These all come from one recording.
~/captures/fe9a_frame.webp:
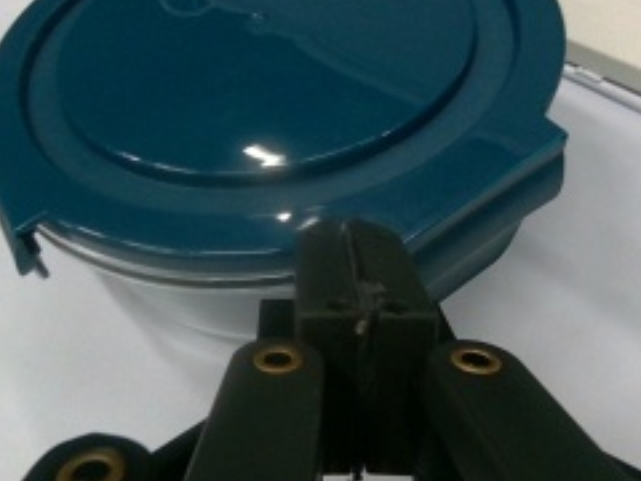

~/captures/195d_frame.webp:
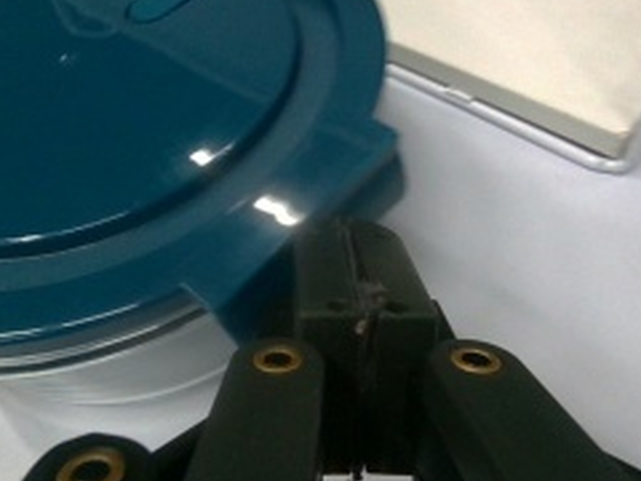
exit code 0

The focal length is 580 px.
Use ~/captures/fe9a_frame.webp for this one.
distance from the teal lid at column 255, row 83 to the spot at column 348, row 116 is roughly 2.7 cm
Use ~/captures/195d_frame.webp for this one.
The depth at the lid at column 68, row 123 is 12.3 cm.
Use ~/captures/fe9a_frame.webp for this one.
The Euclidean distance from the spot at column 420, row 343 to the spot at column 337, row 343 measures 1.1 cm.
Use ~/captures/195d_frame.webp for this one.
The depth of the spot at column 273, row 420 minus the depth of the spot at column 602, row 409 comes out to -8.3 cm.
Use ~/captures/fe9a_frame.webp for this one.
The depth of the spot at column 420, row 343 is 7.6 cm.
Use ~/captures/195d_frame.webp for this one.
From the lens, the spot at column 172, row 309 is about 9.3 cm away.
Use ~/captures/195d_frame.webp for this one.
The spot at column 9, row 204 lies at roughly 10.5 cm from the camera.
